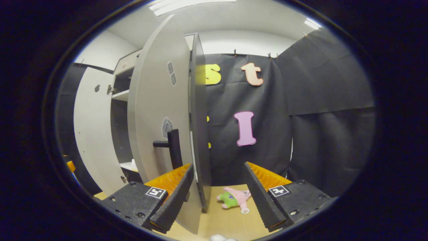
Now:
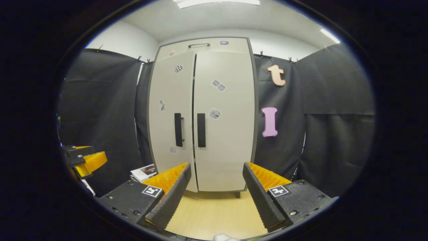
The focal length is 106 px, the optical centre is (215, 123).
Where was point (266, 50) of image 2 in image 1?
[241, 48]
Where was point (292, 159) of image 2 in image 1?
[279, 168]
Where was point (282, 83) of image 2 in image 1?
[258, 82]
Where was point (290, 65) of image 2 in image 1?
[269, 62]
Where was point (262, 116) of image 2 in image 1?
[236, 123]
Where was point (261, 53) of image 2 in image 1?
[235, 51]
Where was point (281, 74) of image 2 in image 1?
[257, 72]
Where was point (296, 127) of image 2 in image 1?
[279, 132]
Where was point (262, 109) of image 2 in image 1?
[235, 115]
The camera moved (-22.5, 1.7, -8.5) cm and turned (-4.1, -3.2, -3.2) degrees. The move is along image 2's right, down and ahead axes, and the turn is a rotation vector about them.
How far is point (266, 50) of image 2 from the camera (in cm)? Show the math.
Match in image 1: (241, 48)
Lens distortion: too large to triangulate
Estimated depth ≈ 86.2 cm
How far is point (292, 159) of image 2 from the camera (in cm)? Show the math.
Match in image 1: (279, 168)
Lens distortion: too large to triangulate
Estimated depth ≈ 88.5 cm
